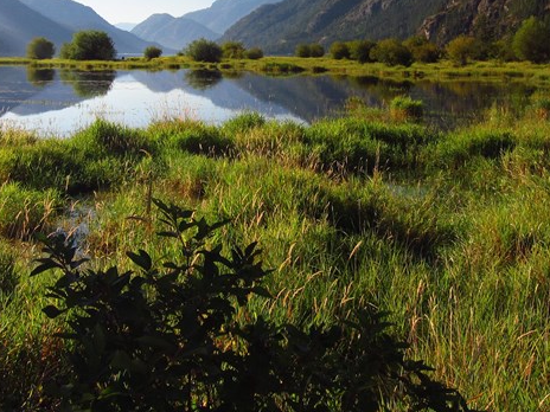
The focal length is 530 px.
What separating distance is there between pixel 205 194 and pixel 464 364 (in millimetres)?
5167

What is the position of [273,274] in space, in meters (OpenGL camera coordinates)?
(-0.01, -0.51, -4.00)

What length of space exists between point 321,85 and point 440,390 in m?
37.4

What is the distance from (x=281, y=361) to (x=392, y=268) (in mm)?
3080

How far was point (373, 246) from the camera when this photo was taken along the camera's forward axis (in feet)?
16.5

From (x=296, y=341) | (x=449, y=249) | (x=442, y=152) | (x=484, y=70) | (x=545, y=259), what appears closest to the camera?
(x=296, y=341)

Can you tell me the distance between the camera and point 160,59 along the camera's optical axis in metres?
79.2

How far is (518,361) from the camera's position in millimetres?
2961

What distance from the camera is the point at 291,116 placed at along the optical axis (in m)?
20.8

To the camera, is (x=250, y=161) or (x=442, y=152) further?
(x=442, y=152)

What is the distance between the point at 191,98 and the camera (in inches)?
1049

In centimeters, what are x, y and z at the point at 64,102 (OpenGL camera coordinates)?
(-916, 451, -2301)

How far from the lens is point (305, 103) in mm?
26714

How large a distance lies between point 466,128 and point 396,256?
12.0 m

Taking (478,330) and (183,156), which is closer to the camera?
(478,330)

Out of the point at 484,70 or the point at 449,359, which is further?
the point at 484,70

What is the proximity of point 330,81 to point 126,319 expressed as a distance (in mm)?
42882

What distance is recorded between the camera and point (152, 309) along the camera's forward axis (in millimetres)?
1644

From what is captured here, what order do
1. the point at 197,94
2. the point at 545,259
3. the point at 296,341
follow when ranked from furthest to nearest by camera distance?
the point at 197,94 > the point at 545,259 > the point at 296,341

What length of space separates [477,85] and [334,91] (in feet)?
41.2

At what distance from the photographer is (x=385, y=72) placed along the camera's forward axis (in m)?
58.1

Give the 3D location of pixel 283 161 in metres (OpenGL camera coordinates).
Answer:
(0.14, 0.69, -8.22)

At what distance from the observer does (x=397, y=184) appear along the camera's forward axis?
32.1ft
